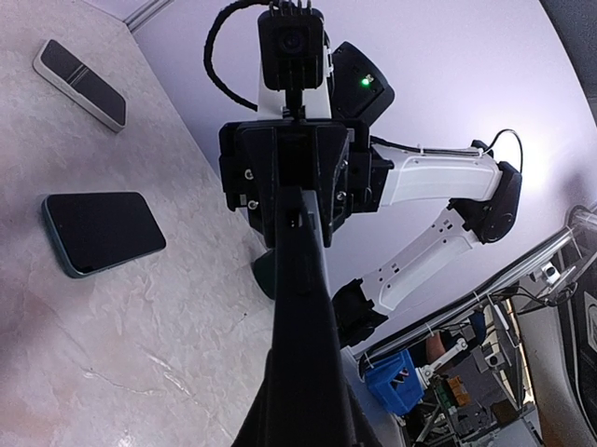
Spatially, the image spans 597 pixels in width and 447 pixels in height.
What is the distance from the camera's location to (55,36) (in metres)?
0.301

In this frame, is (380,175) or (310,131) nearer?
(310,131)

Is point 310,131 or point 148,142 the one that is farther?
point 148,142

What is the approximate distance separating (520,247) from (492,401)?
339.4 cm

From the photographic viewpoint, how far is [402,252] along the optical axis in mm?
527

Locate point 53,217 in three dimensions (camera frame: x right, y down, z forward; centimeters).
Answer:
(-18.6, -0.5, 20.2)

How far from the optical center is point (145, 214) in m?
0.333

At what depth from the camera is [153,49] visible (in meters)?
0.651

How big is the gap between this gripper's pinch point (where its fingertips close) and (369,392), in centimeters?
76.3

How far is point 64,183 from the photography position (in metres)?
0.240

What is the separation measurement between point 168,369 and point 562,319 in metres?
5.215

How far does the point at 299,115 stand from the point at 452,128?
57.6 centimetres

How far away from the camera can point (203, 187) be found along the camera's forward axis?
0.543m

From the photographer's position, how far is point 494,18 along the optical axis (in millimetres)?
581

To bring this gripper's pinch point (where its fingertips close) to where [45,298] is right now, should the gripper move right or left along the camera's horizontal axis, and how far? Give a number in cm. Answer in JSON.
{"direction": "left", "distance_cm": 17.3}

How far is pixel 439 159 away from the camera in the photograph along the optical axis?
0.363m

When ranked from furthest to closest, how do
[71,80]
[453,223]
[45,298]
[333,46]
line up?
[333,46], [453,223], [71,80], [45,298]

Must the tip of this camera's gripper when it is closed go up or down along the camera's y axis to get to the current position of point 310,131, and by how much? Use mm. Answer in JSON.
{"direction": "up", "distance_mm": 107}

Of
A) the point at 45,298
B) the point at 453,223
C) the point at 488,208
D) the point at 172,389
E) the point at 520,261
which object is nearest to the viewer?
the point at 45,298

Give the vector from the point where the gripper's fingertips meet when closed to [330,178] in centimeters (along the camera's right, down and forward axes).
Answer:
(1.4, -7.4, 6.9)

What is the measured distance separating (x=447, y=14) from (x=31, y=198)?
0.815m

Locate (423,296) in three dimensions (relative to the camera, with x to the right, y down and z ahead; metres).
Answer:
(0.308, 0.179, 0.763)

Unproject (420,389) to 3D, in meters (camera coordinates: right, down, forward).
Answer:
(0.338, 0.464, 0.801)

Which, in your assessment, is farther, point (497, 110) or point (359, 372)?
point (359, 372)

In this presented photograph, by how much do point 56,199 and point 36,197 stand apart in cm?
1.8

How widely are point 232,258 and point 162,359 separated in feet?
0.862

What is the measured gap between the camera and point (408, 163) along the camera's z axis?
1.144 ft
